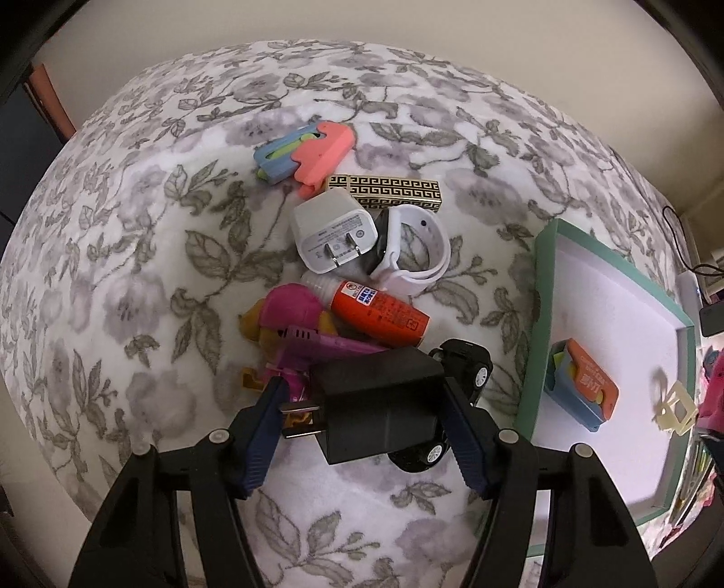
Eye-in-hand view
Ranking the spot at (500, 107) and the spot at (170, 348) by depth, the farther comes out as the spot at (500, 107).
The depth of the spot at (381, 417) is 9.7 cm.
The distance from the camera to the spot at (526, 114) is 24.5 cm.
From the spot at (500, 107) to the spot at (241, 430) it is 39.3 cm.
The range from the camera to the spot at (300, 165) is 17.9 cm.
